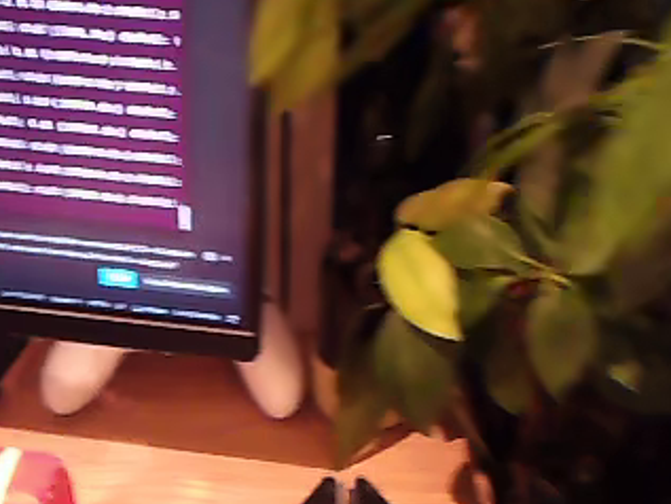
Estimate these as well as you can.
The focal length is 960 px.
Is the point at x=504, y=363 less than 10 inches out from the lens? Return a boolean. false
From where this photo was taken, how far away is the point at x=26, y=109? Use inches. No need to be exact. around 17 inches
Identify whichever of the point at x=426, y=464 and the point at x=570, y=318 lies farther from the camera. the point at x=426, y=464
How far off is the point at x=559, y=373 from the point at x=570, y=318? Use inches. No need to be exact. around 1 inch
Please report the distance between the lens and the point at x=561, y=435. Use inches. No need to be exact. around 21 inches
